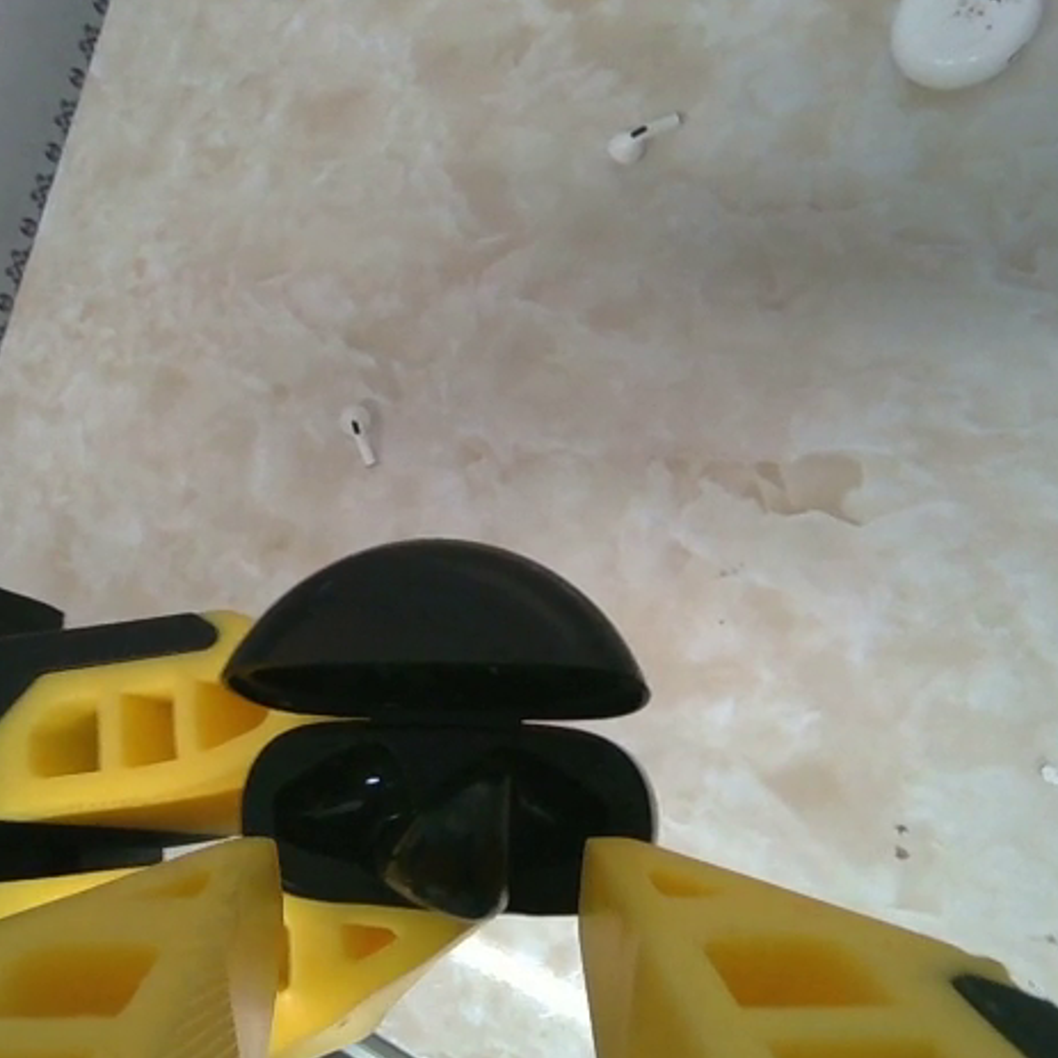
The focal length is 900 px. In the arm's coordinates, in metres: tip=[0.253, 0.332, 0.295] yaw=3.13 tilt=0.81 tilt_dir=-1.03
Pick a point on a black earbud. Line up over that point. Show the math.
Black earbud: at (460, 842)
Spot straight below the gripper: (449, 876)
Gap right in the picture ~ 0.001 m
Gap up in the picture ~ 0.004 m
Picture right, in the arm's axes = (cos(yaw), sin(yaw)) = (cos(3.13), sin(3.13)) = (-1.000, 0.012)
Picture up, in the arm's axes = (-sin(yaw), cos(yaw)) = (-0.012, -1.000)
Move = gap right * picture right + gap up * picture up = 0.001 * (-1.000, 0.012) + 0.004 * (-0.012, -1.000) = (-0.001, -0.004) m
New position = tip + move = (0.253, 0.332) + (-0.001, -0.004) = (0.252, 0.328) m
Length of the move = sqrt((-0.001)**2 + (-0.004)**2) = 0.004 m
Already lined up (within 0.02 m)? 0.004 < 0.02, so yes
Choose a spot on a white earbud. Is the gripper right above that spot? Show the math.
White earbud: at (643, 138)
Spot straight below the gripper: (449, 876)
Gap right in the picture ~ -0.036 m, after correcting for the viewing angle (in raw pixels, the point is right of the landing spot)
Gap up in the picture ~ 0.277 m
Picture right, in the arm's axes = (cos(yaw), sin(yaw)) = (cos(3.13), sin(3.13)) = (-1.000, 0.012)
Picture up, in the arm's axes = (-sin(yaw), cos(yaw)) = (-0.012, -1.000)
Move = gap right * picture right + gap up * picture up = -0.036 * (-1.000, 0.012) + 0.277 * (-0.012, -1.000) = (0.033, -0.277) m
New position = tip + move = (0.253, 0.332) + (0.033, -0.277) = (0.286, 0.055) m
Length of the move = sqrt(0.033**2 + (-0.277)**2) = 0.279 m
Lined up (within 0.02 m)? 0.279 >= 0.02, so no
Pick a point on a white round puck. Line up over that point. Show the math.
White round puck: at (967, 30)
Spot straight below the gripper: (449, 876)
Gap right in the picture ~ 0.090 m
Gap up in the picture ~ 0.272 m
Picture right, in the arm's axes = (cos(yaw), sin(yaw)) = (cos(3.13), sin(3.13)) = (-1.000, 0.012)
Picture up, in the arm's axes = (-sin(yaw), cos(yaw)) = (-0.012, -1.000)
Move = gap right * picture right + gap up * picture up = 0.090 * (-1.000, 0.012) + 0.272 * (-0.012, -1.000) = (-0.093, -0.271) m
New position = tip + move = (0.253, 0.332) + (-0.093, -0.271) = (0.160, 0.061) m
Length of the move = sqrt((-0.093)**2 + (-0.271)**2) = 0.287 m
Already lined up (within 0.02 m)? 0.287 >= 0.02, so no
